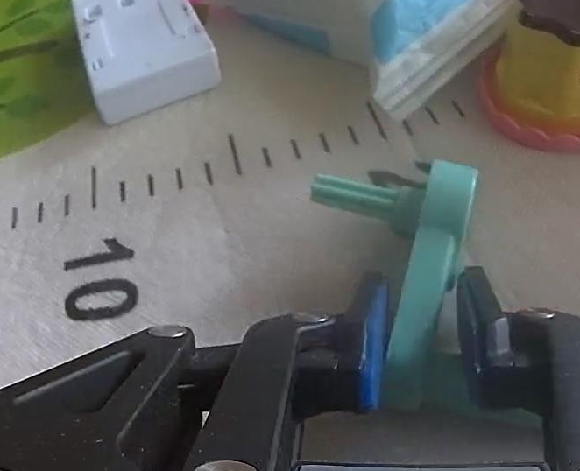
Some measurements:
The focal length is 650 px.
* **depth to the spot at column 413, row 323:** 13.4cm
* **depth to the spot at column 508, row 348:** 9.9cm
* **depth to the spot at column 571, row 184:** 19.7cm
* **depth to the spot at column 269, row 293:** 18.7cm
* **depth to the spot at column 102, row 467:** 6.9cm
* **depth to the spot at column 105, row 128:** 23.9cm
